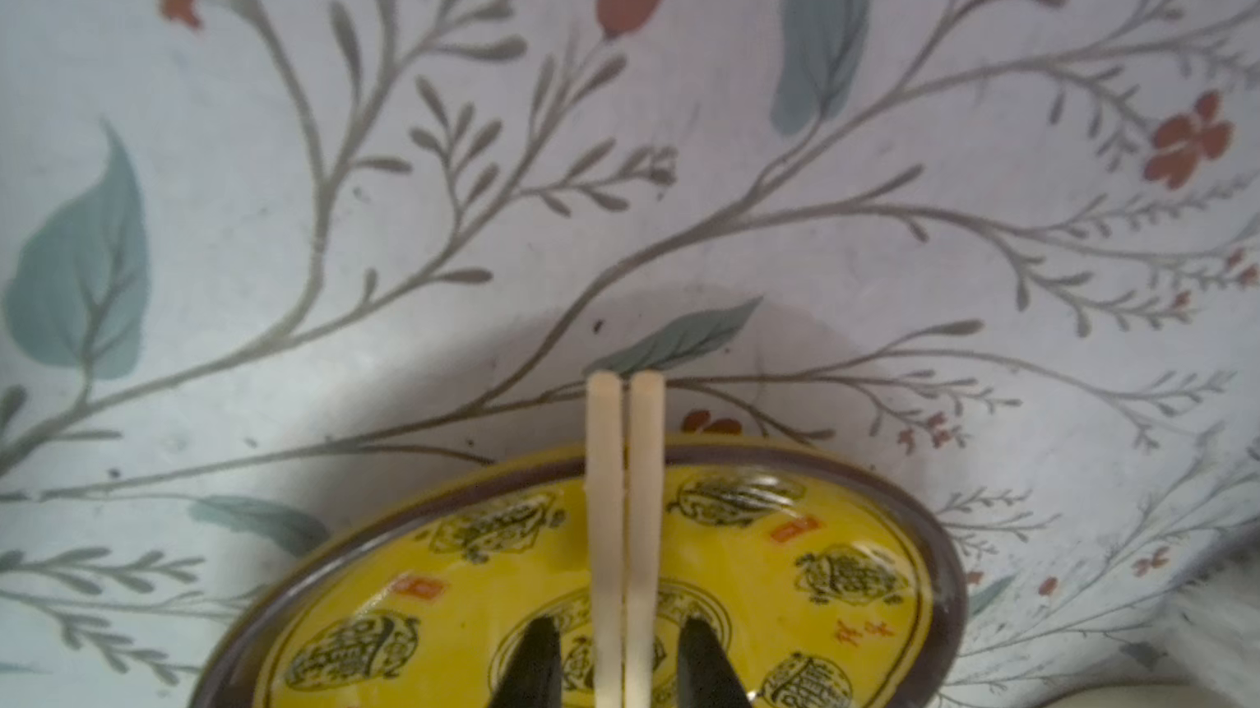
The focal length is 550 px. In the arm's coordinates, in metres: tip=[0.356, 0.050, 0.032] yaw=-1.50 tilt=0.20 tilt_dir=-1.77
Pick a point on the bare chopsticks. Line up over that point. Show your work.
Bare chopsticks: at (646, 524)
Where the gripper would land: (621, 652)
Gap right in the picture ~ 0.004 m
Gap up in the picture ~ 0.026 m
Picture right, in the arm's axes = (cos(yaw), sin(yaw)) = (cos(-1.50), sin(-1.50)) = (0.071, -0.997)
Picture up, in the arm's axes = (-sin(yaw), cos(yaw)) = (0.997, 0.071)
Move = gap right * picture right + gap up * picture up = 0.004 * (0.071, -0.997) + 0.026 * (0.997, 0.071) = (0.026, -0.002) m
Target = tip + move = (0.356, 0.050) + (0.026, -0.002) = (0.382, 0.048) m
Distance to move = sqrt(0.026**2 + (-0.002)**2) = 0.026 m
Lined up before moving (within 0.02 m)? 0.026 >= 0.02, so no
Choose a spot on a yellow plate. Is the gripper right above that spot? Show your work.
Yellow plate: at (844, 539)
Where the gripper would land: (621, 652)
Gap right in the picture ~ 0.048 m
Gap up in the picture ~ 0.004 m
Picture right, in the arm's axes = (cos(yaw), sin(yaw)) = (cos(-1.50), sin(-1.50)) = (0.071, -0.997)
Picture up, in the arm's axes = (-sin(yaw), cos(yaw)) = (0.997, 0.071)
Move = gap right * picture right + gap up * picture up = 0.048 * (0.071, -0.997) + 0.004 * (0.997, 0.071) = (0.007, -0.048) m
Target = tip + move = (0.356, 0.050) + (0.007, -0.048) = (0.363, 0.002) m
Distance to move = sqrt(0.007**2 + (-0.048)**2) = 0.049 m
Lined up (within 0.02 m)? 0.049 >= 0.02, so no
